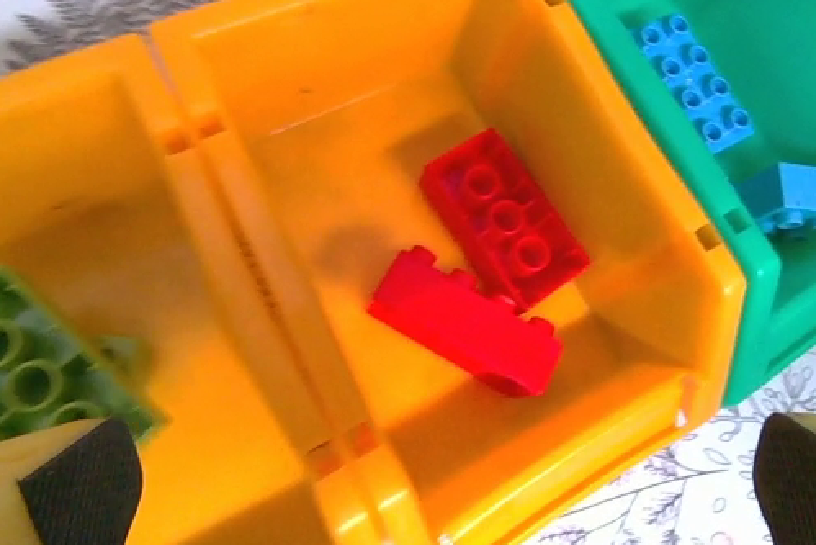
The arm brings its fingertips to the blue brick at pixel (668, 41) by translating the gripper 0.099 m to the right, 0.019 m up and 0.210 m forward.
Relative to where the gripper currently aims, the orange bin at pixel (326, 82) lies 0.041 m to the left and 0.013 m up.
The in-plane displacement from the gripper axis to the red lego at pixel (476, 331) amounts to 0.012 m to the right and 0.053 m down.
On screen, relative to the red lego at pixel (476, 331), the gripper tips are lower.
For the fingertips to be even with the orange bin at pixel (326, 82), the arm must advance 0.161 m.
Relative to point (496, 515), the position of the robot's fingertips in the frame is higher.
